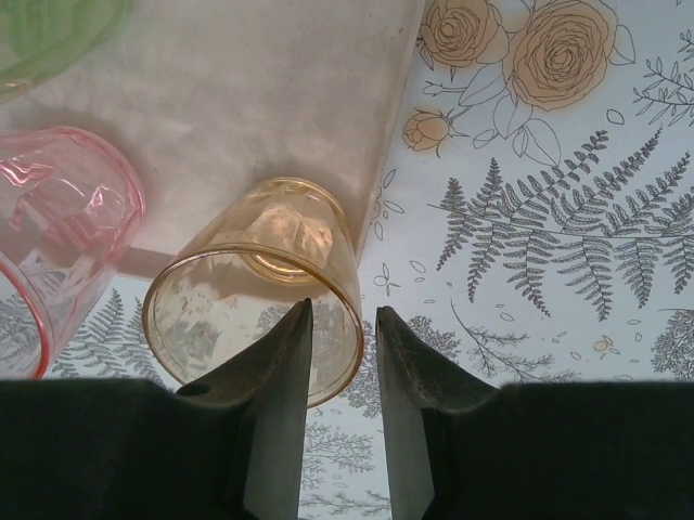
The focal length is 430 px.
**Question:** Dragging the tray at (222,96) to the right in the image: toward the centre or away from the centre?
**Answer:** Toward the centre

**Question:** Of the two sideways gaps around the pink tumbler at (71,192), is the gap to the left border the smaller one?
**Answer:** Yes

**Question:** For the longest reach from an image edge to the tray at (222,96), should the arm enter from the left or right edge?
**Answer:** Right

